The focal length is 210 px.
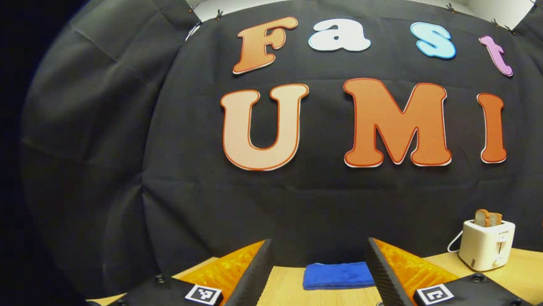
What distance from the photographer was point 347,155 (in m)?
0.582

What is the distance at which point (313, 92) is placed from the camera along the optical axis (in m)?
0.660

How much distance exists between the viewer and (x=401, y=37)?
1.899 ft

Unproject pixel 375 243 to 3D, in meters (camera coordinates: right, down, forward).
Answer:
(0.073, 0.077, 0.119)

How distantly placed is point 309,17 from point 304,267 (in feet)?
4.046

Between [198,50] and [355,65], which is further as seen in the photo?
[198,50]

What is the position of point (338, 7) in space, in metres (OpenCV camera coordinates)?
(0.281, -0.859, 0.734)

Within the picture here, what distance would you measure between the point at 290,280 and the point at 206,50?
1.220 m

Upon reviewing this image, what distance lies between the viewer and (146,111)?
847 mm

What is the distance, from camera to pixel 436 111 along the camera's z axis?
494mm

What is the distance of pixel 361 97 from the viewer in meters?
0.590

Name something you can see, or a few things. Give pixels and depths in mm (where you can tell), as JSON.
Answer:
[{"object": "white toaster", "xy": [487, 242]}, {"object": "folded blue cloth", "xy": [338, 275], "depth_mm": 445}]

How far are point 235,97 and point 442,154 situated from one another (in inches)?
31.26

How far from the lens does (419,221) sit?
49.1 cm

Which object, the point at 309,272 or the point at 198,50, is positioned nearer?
the point at 309,272

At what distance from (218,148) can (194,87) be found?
0.396 metres

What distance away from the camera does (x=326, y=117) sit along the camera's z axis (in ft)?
2.041

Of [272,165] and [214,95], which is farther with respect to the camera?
[214,95]
